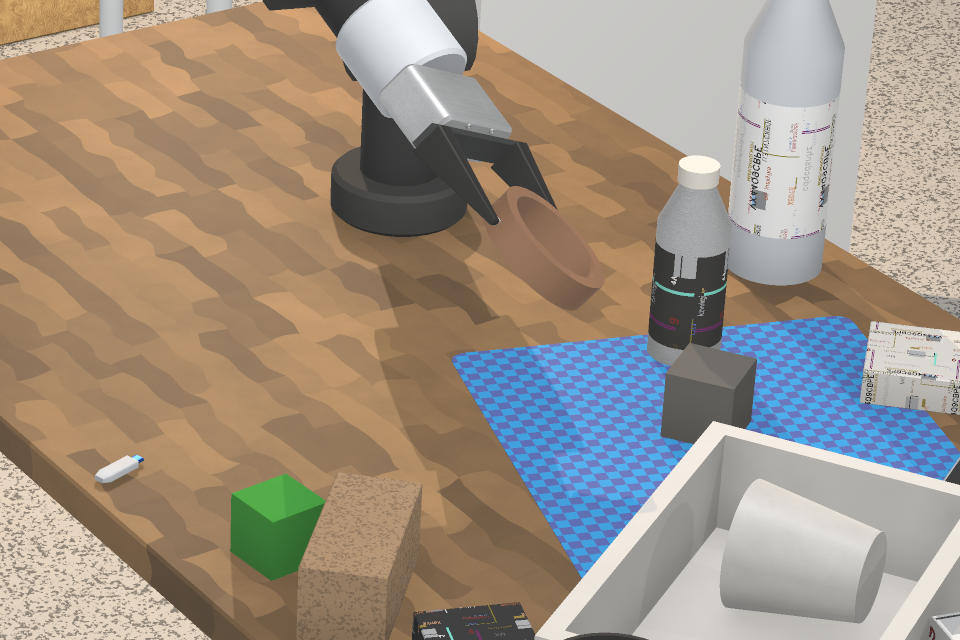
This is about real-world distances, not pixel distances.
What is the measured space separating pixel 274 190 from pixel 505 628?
69.6cm

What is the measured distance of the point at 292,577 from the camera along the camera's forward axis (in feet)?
7.673

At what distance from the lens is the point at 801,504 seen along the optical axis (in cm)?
228.8

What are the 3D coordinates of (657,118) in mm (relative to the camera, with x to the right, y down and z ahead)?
(187, -212, 3759)

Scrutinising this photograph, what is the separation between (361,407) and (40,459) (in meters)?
0.235

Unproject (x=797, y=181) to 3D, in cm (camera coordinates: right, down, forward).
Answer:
(24.0, -10.5, 270.5)

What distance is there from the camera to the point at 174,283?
106.25 inches

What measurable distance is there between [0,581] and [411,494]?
1.260 meters

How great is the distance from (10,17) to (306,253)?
1.973 metres

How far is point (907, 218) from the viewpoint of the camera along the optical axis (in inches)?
170.47

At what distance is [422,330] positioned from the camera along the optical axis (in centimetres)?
265.2

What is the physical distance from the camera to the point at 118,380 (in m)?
2.561

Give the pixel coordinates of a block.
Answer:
[707,392]

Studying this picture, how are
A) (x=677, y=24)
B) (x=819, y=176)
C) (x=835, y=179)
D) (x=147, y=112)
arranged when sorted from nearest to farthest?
1. (x=819, y=176)
2. (x=147, y=112)
3. (x=677, y=24)
4. (x=835, y=179)

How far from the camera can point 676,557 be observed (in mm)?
2343

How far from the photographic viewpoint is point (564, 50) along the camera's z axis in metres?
3.641

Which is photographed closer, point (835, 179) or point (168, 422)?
point (168, 422)

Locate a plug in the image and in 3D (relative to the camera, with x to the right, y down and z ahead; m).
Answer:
(118, 469), at (-0.247, 0.102, 2.439)

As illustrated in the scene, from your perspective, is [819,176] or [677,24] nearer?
[819,176]
